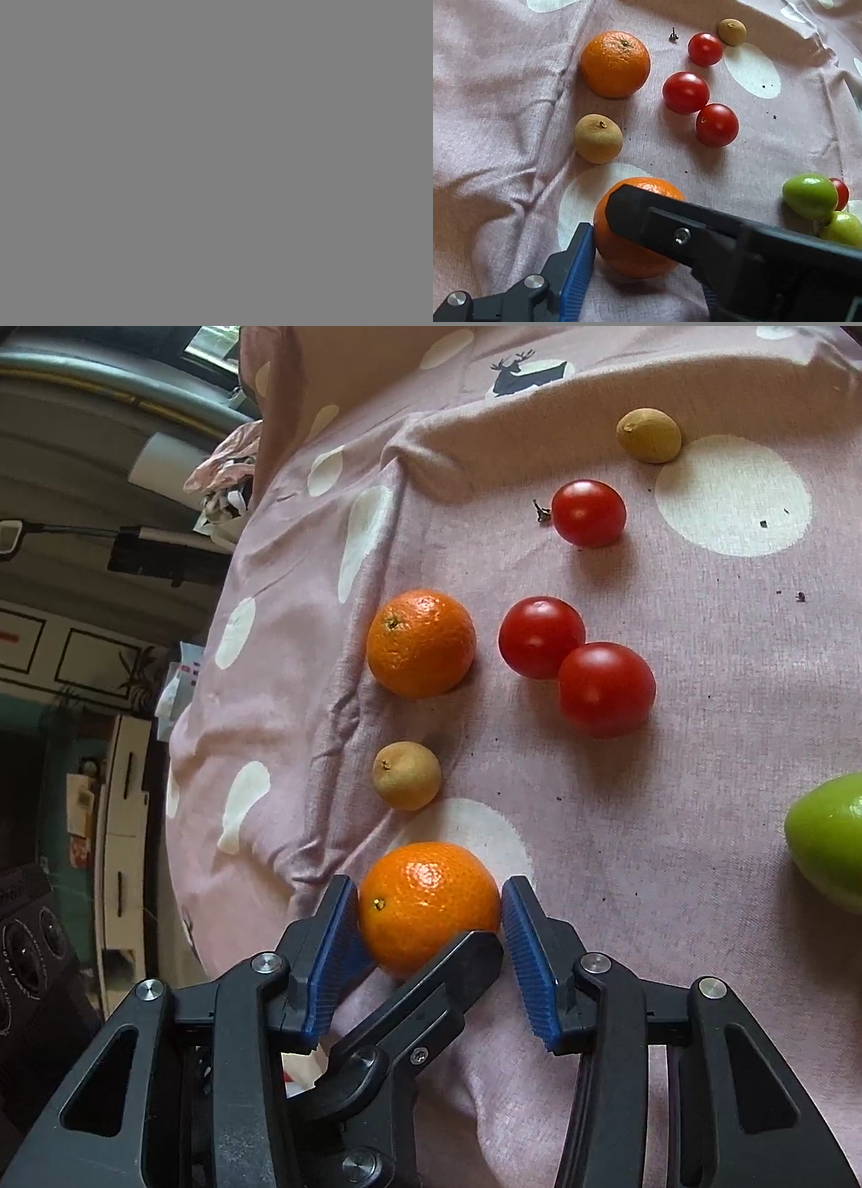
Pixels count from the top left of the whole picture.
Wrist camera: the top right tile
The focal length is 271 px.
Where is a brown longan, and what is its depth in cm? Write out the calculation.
Position in the image: (598, 139)
Edge pixels: (575, 126), (619, 152)
Apparent size = √((619 − 575)² + (152 − 126)²) = 51 px
Actual size ≈ 2.6 cm
Depth = focal length × actual size ÷ apparent size = 271 × 2.6 ÷ 51 = 13.8 cm
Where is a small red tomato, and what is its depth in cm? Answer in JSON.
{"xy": [841, 193], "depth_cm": 17.1}
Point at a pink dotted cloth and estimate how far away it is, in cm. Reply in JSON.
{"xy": [439, 86], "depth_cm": 13.0}
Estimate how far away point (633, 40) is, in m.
0.15
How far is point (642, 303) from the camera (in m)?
0.10
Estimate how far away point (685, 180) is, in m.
0.16
